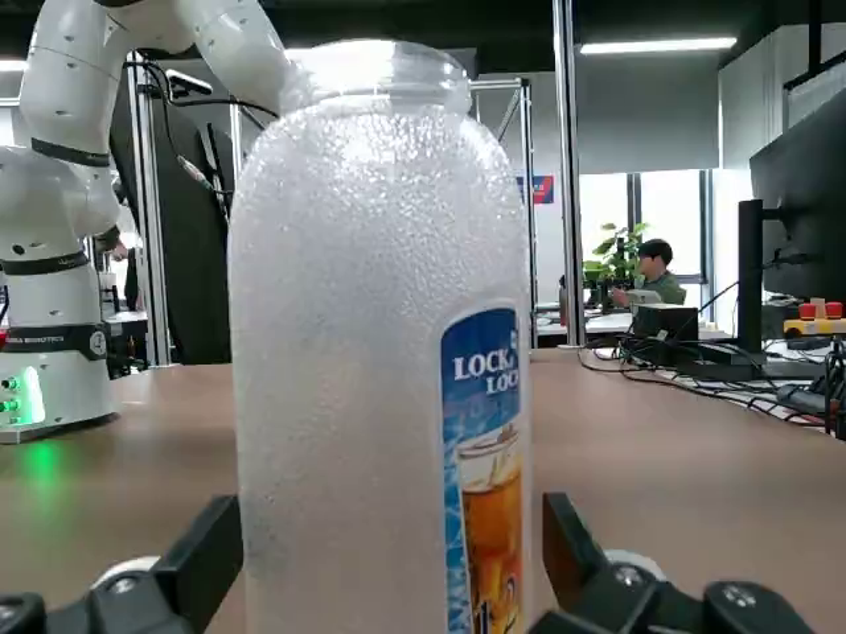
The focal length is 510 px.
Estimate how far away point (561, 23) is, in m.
1.39
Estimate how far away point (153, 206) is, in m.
1.34
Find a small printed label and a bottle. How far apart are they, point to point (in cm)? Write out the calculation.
Small printed label: at (480, 346), depth ≈ 12.5 cm
Bottle: at (380, 247), depth ≈ 11.6 cm
Difference in the image plane ≈ 3.3 cm
Depth difference = 12.5 - 11.6 = 0.9 cm
Straight-line distance = √(difference in the image plane² + depth difference²) = √(3.3² + 0.9²) = 3.4 cm
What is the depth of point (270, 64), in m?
0.63
